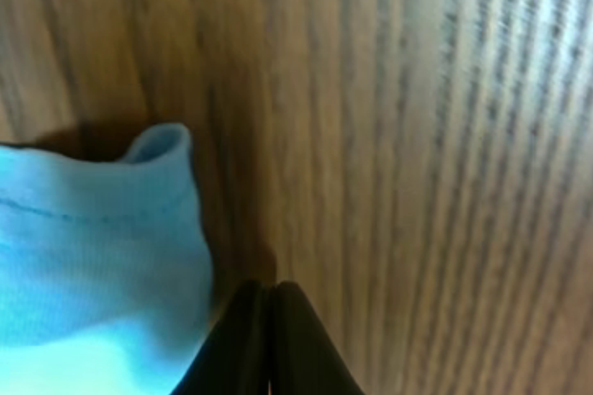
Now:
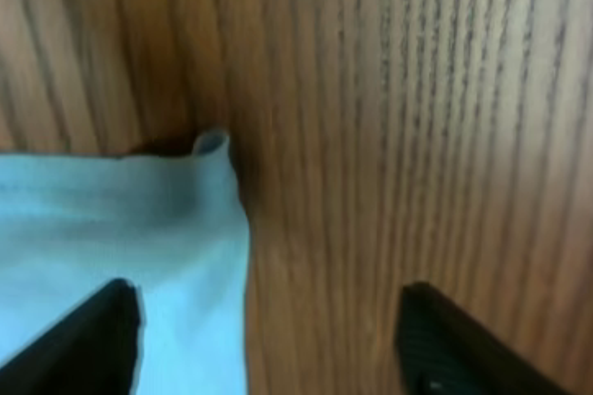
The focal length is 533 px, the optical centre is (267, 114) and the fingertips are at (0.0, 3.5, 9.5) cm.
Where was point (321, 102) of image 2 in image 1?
[347, 76]
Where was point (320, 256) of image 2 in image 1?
[335, 295]
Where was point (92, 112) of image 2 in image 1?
out of view
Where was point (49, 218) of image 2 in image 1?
out of view
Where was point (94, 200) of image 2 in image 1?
out of view
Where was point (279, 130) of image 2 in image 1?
[281, 116]
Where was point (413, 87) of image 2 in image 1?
[492, 58]
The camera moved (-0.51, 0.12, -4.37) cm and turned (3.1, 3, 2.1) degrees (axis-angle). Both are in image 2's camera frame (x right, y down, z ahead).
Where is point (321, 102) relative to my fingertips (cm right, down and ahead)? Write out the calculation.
In image 1: (347, 76)
Lens distortion: small
Corrected for the turn = (347, 76) rotated by (-3.1, -3, -2.1) degrees = (318, 103)
Parallax in x = 318 - 321 = -3 px, too small to triangulate
Depth by eye ≈ 12.7 cm
Right of the camera = (x - centre x) * depth / focal length = (321 - 267) * 12.7 / 533 = 1.3 cm
Down from the camera = (y - centre y) * depth / focal length = (102 - 114) * 12.7 / 533 = -0.3 cm
Offset = (right, down, depth) - fingertips = (1.3, -0.3, 12.7) - (0.0, 3.5, 9.5) = (1.3, -3.8, 3.2) cm
Between the fingers? no
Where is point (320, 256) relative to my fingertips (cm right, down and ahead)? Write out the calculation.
In image 1: (335, 295)
Lens distortion: small
Corrected for the turn = (335, 295) rotated by (-3.1, -3, -2.1) degrees = (315, 324)
Parallax in y = 324 - 256 = 68 px
Pixels from centre = 324 - 114 = 210 px
Depth = (focal length * move down - pixels from centre * move ahead) / parallax = (533 * 0.12 - 210 * (-4.37)) / 68 = (63.96 - (-917.7)) / 68 = 981.66 / 68 = 14.4 cm
Right of the camera = (x - centre x) * depth / focal length = (320 - 267) * 14.4 / 533 = 1.4 cm
Down from the camera = (y - centre y) * depth / focal length = (256 - 114) * 14.4 / 533 = 3.8 cm
Offset = (right, down, depth) - fingertips = (1.4, 3.8, 14.4) - (0.0, 3.5, 9.5) = (1.4, 0.3, 4.9) cm
Between the fingers? no
